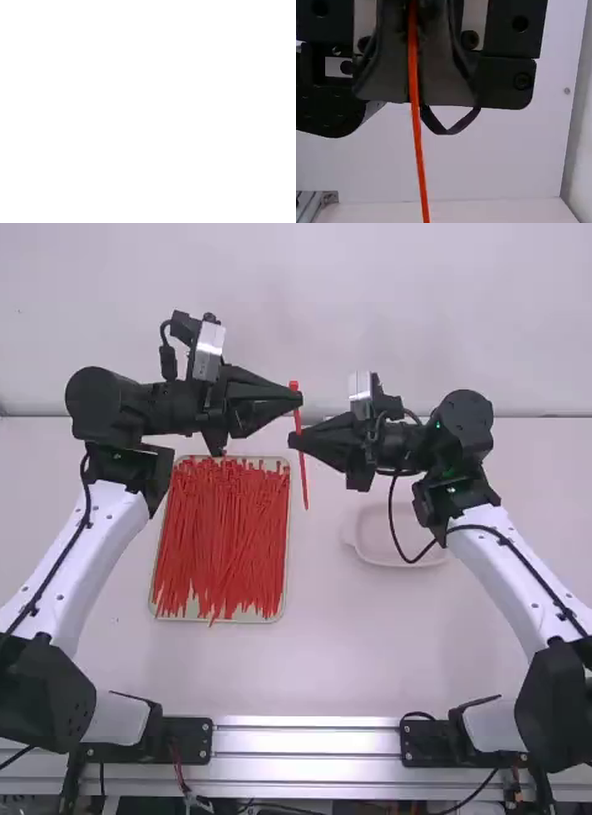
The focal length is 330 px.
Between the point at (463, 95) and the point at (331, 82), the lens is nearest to the point at (463, 95).
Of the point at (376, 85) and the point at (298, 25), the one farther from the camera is the point at (298, 25).
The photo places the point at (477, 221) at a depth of 31.3 inches.
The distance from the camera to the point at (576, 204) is 33.8 inches.
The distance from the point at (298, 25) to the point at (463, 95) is 2.9 inches.
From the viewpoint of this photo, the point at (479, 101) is 5.3 inches away.
